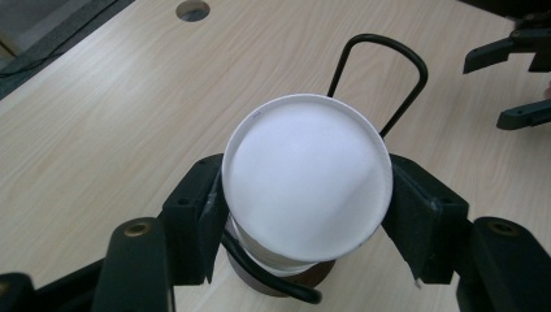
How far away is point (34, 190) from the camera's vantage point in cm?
28.4

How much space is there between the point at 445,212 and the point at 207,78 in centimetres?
33.2

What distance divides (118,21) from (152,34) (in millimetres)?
57

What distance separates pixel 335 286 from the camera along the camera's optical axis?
0.255m

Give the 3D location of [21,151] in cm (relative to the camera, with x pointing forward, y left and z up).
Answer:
(30.2, 27.4, 0.5)

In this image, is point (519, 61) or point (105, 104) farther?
point (519, 61)

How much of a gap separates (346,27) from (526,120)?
0.254m

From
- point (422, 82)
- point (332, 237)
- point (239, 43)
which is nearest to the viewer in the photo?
point (332, 237)

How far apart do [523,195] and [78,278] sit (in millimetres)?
388

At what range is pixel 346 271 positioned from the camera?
261mm

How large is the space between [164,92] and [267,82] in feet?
0.413

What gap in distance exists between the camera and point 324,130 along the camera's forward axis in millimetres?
89

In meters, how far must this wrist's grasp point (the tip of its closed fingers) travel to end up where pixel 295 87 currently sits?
0.257

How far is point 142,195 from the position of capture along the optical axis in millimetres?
286

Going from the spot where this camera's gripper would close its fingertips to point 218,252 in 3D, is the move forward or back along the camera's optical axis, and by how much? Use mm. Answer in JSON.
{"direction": "forward", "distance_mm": 151}

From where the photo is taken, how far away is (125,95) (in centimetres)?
33.8

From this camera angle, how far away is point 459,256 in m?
0.070

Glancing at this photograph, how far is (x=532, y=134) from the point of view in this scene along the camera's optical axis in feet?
1.091

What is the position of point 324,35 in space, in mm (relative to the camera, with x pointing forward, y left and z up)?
(394, -68, 169)

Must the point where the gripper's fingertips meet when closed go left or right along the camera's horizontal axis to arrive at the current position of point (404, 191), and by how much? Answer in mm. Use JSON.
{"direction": "right", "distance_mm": 28}

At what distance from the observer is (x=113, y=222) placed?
0.273m

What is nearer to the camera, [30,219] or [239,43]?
[30,219]

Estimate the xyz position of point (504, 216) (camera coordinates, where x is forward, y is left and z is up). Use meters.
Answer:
(0.288, -0.236, -0.062)

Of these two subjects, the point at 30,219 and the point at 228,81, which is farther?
the point at 228,81

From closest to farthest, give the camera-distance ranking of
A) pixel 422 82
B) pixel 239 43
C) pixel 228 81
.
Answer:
pixel 422 82 → pixel 228 81 → pixel 239 43

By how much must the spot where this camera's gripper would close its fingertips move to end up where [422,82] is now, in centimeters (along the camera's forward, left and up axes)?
(10.3, -10.4, 6.4)

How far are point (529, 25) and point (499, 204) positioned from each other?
0.175 meters
